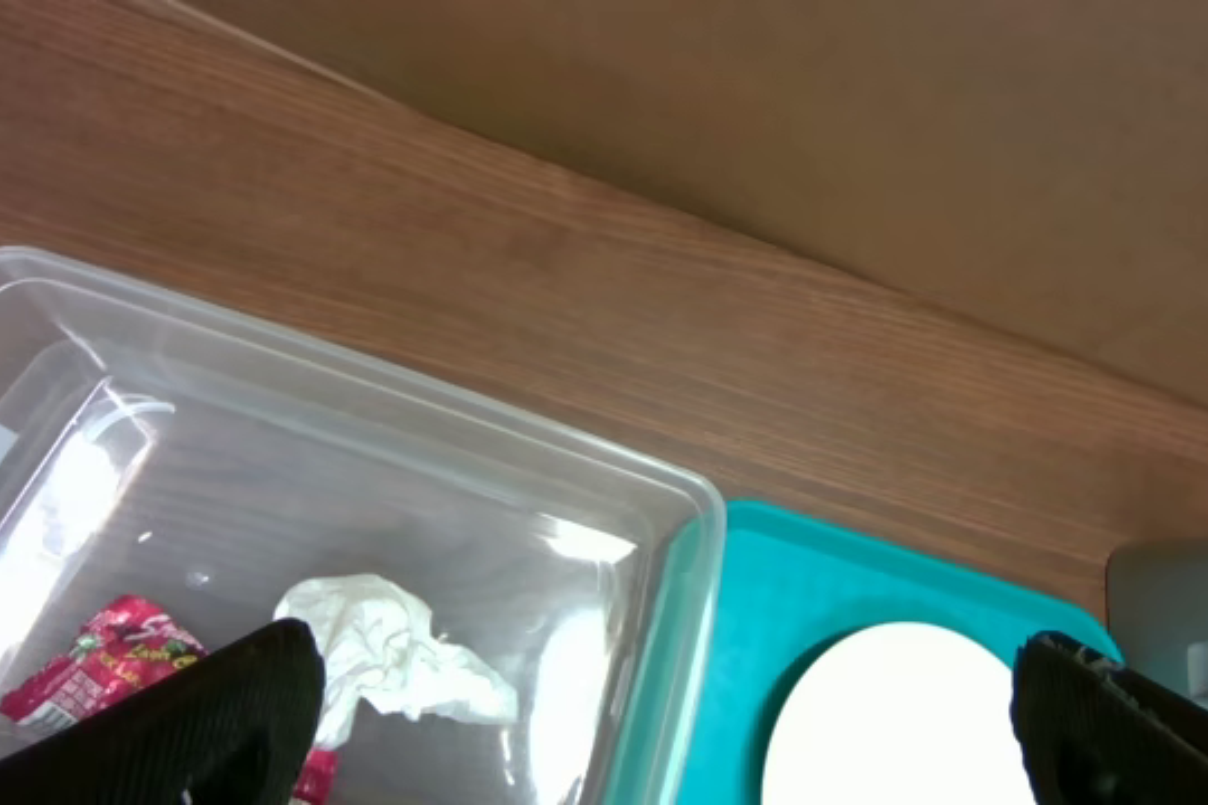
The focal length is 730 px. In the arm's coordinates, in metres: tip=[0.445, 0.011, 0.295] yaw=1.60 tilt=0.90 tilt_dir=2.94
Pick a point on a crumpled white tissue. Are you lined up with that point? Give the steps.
Crumpled white tissue: at (390, 658)
Spot straight below the gripper: (497, 700)
Offset right in the picture ≈ -0.050 m
Offset up in the picture ≈ 0.015 m
Picture right, in the arm's axes = (cos(yaw), sin(yaw)) = (cos(1.60), sin(1.60)) = (-0.029, 1.000)
Picture up, in the arm's axes = (-sin(yaw), cos(yaw)) = (-1.000, -0.029)
Move = offset right · picture right + offset up · picture up = -0.050 · (-0.029, 1.000) + 0.015 · (-1.000, -0.029) = (-0.014, -0.050) m
New position = tip + move = (0.445, 0.011) + (-0.014, -0.050) = (0.431, -0.039) m
Length of the move = √((-0.014)² + (-0.050)²) = 0.052 m
Lined up (within 0.02 m)? 0.052 ≥ 0.02, so no
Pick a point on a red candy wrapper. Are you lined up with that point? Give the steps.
Red candy wrapper: at (108, 658)
Spot straight below the gripper: (497, 700)
Offset right in the picture ≈ -0.162 m
Offset up in the picture ≈ 0.013 m
Picture right, in the arm's axes = (cos(yaw), sin(yaw)) = (cos(1.60), sin(1.60)) = (-0.029, 1.000)
Picture up, in the arm's axes = (-sin(yaw), cos(yaw)) = (-1.000, -0.029)
Move = offset right · picture right + offset up · picture up = -0.162 · (-0.029, 1.000) + 0.013 · (-1.000, -0.029) = (-0.008, -0.162) m
New position = tip + move = (0.445, 0.011) + (-0.008, -0.162) = (0.437, -0.151) m
Length of the move = √((-0.008)² + (-0.162)²) = 0.162 m
Lined up (within 0.02 m)? 0.162 ≥ 0.02, so no
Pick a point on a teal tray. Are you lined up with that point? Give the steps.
Teal tray: at (793, 593)
Spot straight below the gripper: (497, 700)
Offset right in the picture ≈ 0.164 m
Offset up in the picture ≈ 0.061 m
Picture right, in the arm's axes = (cos(yaw), sin(yaw)) = (cos(1.60), sin(1.60)) = (-0.029, 1.000)
Picture up, in the arm's axes = (-sin(yaw), cos(yaw)) = (-1.000, -0.029)
Move = offset right · picture right + offset up · picture up = 0.164 · (-0.029, 1.000) + 0.061 · (-1.000, -0.029) = (-0.066, 0.162) m
New position = tip + move = (0.445, 0.011) + (-0.066, 0.162) = (0.379, 0.173) m
Length of the move = √((-0.066)² + 0.162²) = 0.175 m
Lined up (within 0.02 m)? 0.175 ≥ 0.02, so no
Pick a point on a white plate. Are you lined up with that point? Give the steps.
White plate: at (904, 716)
Spot straight below the gripper: (497, 700)
Offset right in the picture ≈ 0.230 m
Offset up in the picture ≈ -0.005 m
Picture right, in the arm's axes = (cos(yaw), sin(yaw)) = (cos(1.60), sin(1.60)) = (-0.029, 1.000)
Picture up, in the arm's axes = (-sin(yaw), cos(yaw)) = (-1.000, -0.029)
Move = offset right · picture right + offset up · picture up = 0.230 · (-0.029, 1.000) + (-0.005) · (-1.000, -0.029) = (-0.002, 0.230) m
New position = tip + move = (0.445, 0.011) + (-0.002, 0.230) = (0.443, 0.241) m
Length of the move = √((-0.002)² + 0.230²) = 0.230 m
Lined up (within 0.02 m)? 0.230 ≥ 0.02, so no
